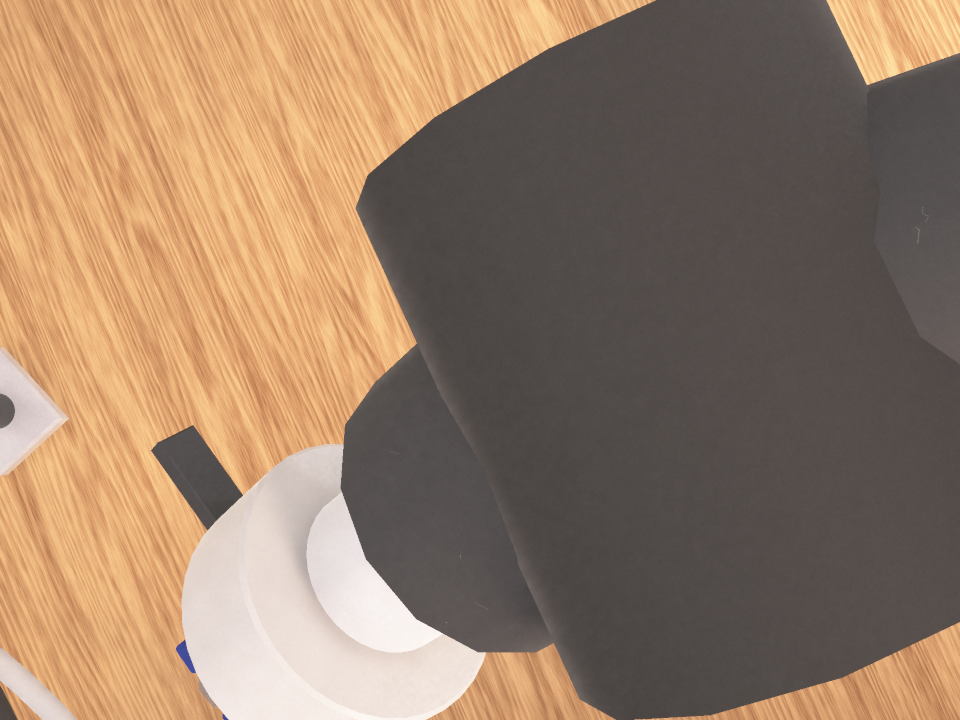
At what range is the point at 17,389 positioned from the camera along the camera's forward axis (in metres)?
0.662

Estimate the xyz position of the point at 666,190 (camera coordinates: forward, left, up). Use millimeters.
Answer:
(157, -27, 25)

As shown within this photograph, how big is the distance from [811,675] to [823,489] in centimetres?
2.7

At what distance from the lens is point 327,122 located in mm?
685

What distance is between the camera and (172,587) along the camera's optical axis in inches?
26.46

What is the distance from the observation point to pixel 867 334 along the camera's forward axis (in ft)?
0.522

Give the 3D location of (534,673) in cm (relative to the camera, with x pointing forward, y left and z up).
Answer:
(67.1, -3.4, -19.7)

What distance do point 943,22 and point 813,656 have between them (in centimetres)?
64.4

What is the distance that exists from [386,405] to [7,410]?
508 mm

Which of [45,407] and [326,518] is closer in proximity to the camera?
[326,518]

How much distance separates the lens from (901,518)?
6.12 inches

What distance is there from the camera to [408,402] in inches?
8.38

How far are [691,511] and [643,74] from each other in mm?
65

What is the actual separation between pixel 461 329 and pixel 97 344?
556 millimetres

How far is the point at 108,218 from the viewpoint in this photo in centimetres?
68.2

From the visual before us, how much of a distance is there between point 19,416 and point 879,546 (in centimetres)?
61.1

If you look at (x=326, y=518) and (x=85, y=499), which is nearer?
(x=326, y=518)

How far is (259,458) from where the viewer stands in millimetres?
676

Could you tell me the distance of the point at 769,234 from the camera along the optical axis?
6.19 inches

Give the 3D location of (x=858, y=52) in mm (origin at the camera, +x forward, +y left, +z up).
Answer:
(688, -243, 198)
